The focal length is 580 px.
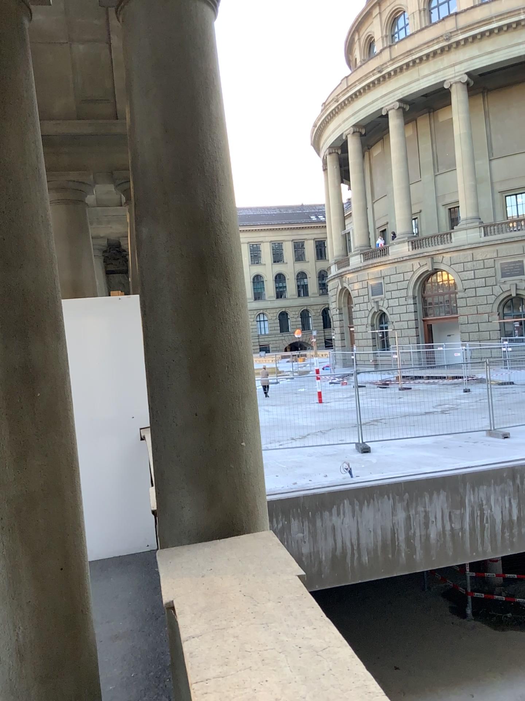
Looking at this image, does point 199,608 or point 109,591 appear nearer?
point 199,608

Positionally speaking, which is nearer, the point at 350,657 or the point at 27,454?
the point at 350,657

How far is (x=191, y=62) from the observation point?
2.03m

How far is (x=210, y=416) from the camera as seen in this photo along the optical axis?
203 centimetres

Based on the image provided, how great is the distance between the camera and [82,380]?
4746 millimetres

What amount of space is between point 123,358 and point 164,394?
9.42 ft

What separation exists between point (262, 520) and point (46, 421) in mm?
836

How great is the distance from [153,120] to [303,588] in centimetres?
160

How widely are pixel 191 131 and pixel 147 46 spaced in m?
0.35

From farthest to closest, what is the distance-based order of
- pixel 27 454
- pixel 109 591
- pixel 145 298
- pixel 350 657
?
pixel 109 591
pixel 145 298
pixel 27 454
pixel 350 657

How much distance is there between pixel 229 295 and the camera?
2080 mm

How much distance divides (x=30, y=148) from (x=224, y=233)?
0.71 m

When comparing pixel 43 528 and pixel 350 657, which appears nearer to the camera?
pixel 350 657

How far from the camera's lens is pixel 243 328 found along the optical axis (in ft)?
6.90

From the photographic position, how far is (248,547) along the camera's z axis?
71.8 inches

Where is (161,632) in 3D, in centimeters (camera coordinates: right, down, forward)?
(-58, 168, 336)

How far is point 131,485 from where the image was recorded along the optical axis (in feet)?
15.6

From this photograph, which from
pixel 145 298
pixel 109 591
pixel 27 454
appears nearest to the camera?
pixel 27 454

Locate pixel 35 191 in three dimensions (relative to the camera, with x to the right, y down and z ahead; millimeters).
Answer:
(-774, -518, 1990)

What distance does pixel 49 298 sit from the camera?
1993mm

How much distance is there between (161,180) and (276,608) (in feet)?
4.63

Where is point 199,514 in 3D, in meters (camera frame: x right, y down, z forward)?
(-0.21, 0.60, 2.01)

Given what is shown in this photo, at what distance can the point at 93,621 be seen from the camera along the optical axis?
11.2 ft
